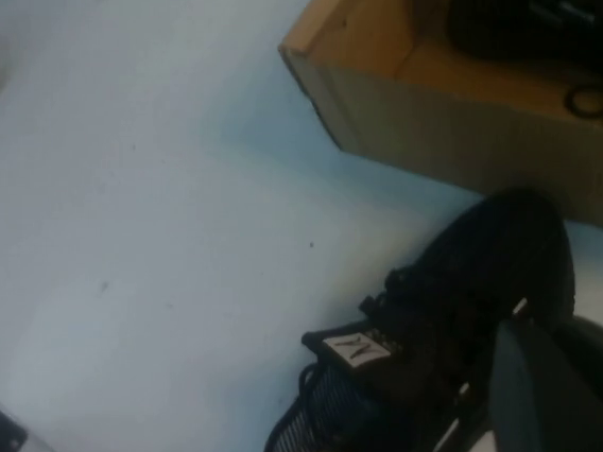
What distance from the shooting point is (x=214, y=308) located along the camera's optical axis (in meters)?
0.515

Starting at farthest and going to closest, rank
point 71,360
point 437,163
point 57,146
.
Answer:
point 57,146
point 71,360
point 437,163

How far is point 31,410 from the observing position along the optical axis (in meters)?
0.540

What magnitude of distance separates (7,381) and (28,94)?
35.7 cm

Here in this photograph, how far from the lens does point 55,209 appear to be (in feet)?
2.141

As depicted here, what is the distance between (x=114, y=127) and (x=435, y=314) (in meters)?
0.449

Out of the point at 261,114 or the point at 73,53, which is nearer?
the point at 261,114

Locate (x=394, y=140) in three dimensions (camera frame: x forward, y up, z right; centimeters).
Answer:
(44.8, 6.0, 6.5)

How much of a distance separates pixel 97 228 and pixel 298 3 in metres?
0.304

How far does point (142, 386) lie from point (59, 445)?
0.272 ft

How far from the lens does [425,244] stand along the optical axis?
0.465 meters

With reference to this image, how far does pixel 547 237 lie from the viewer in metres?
0.387

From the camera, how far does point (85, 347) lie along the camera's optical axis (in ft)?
1.802

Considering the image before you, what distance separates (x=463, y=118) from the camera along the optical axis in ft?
1.220

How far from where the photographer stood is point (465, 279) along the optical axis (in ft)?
1.232

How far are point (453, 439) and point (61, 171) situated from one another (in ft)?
1.642

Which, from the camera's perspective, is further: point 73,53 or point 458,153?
point 73,53

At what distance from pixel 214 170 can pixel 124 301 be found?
14.4cm

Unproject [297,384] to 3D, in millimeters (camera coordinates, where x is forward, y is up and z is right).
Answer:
(453, -113, -3)

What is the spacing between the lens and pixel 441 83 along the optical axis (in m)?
0.531

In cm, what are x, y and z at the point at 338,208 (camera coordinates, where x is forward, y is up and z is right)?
(51.4, 1.4, 3.0)

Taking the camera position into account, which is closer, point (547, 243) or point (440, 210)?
point (547, 243)

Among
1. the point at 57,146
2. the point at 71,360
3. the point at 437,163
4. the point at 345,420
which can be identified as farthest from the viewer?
the point at 57,146
